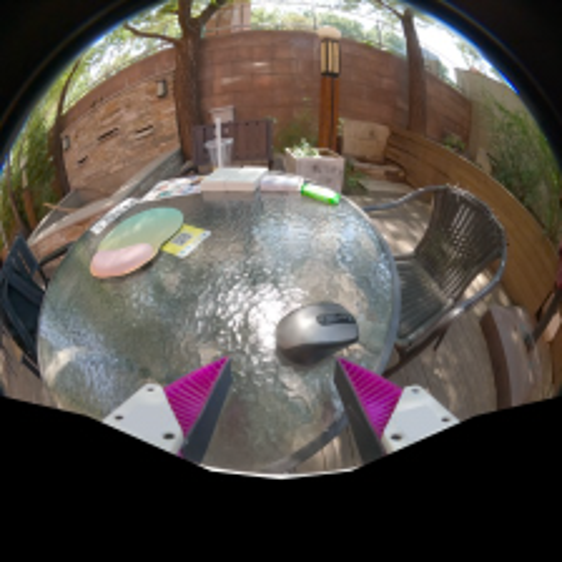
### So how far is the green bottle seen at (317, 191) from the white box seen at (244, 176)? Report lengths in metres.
0.196 metres.

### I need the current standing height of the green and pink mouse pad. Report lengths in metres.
0.025 metres.

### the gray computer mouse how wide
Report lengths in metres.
0.056 metres.

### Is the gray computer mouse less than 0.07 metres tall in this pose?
Yes.

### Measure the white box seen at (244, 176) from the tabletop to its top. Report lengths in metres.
0.032 metres.

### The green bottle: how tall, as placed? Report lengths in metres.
0.022 metres.

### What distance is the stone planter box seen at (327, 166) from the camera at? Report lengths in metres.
1.610 metres.

